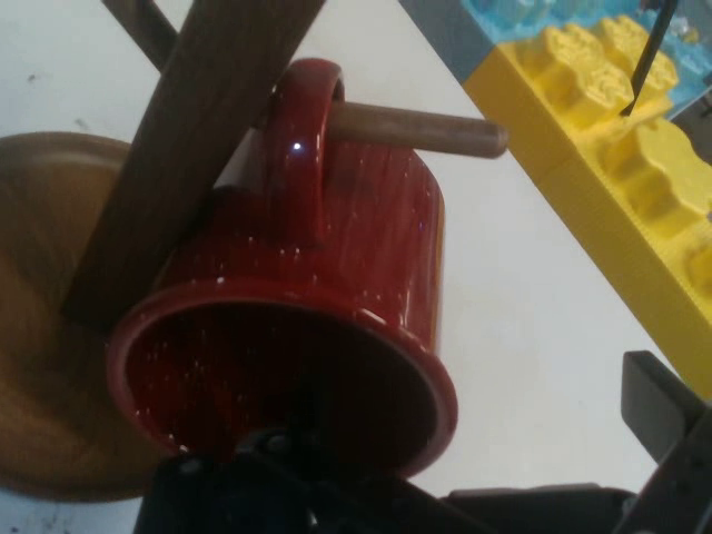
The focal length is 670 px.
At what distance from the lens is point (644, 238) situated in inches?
27.40

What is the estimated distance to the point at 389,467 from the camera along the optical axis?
20.4cm

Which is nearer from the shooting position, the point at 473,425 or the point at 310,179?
the point at 310,179

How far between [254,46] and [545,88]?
663 mm

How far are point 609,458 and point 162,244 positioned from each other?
273 mm

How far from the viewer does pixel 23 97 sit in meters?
0.300

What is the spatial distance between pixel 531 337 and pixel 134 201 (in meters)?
0.256

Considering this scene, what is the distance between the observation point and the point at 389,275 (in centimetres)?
18.1

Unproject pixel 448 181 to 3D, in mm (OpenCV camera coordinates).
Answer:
(57, -52, 417)

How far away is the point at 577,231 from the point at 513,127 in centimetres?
13.8

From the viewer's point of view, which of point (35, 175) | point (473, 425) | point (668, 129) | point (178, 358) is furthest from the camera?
point (668, 129)

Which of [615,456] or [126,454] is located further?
[615,456]

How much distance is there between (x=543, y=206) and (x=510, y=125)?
0.327 m

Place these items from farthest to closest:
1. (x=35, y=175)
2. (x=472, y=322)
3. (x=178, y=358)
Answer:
(x=472, y=322) → (x=35, y=175) → (x=178, y=358)

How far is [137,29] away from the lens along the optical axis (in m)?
0.157

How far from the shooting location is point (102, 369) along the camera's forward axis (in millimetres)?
236

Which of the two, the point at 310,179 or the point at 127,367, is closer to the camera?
the point at 310,179

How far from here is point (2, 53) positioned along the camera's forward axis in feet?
1.006

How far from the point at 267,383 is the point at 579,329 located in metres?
0.235

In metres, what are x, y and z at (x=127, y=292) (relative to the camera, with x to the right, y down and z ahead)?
(-0.074, 0.008, 0.220)

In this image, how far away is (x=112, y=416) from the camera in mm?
230

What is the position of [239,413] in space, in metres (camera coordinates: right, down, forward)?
(-0.040, 0.050, 0.229)

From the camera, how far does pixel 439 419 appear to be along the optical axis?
18.5cm
